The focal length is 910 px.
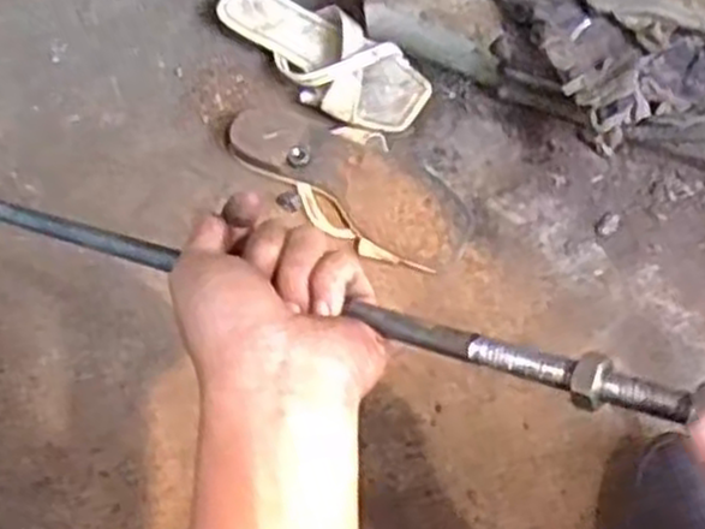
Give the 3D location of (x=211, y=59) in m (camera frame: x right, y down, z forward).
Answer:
(-0.142, -0.207, 0.929)

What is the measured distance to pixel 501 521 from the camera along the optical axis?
70.7 cm

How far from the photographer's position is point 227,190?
85.0cm

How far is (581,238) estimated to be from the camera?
0.82 m

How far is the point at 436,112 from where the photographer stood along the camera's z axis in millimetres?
890

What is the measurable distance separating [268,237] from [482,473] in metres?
0.40

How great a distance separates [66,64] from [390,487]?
0.54 m

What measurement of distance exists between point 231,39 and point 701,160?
1.570 ft

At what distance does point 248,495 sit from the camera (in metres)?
0.32

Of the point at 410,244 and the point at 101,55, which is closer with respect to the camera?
the point at 410,244

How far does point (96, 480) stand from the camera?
2.396 ft

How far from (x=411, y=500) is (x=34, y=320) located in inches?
13.99

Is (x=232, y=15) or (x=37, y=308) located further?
(x=232, y=15)

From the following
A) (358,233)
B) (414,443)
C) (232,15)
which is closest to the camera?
(414,443)

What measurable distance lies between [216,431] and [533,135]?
0.62 m

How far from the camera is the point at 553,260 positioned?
80.9cm

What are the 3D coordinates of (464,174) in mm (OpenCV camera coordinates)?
(106, -85, 862)

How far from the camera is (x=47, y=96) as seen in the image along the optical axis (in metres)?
0.91

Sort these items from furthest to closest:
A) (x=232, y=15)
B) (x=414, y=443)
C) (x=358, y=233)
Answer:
(x=232, y=15) → (x=358, y=233) → (x=414, y=443)

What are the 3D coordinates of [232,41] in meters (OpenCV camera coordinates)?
(-0.122, -0.227, 0.936)

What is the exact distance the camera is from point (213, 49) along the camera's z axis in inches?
36.76

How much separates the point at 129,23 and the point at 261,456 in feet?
2.41
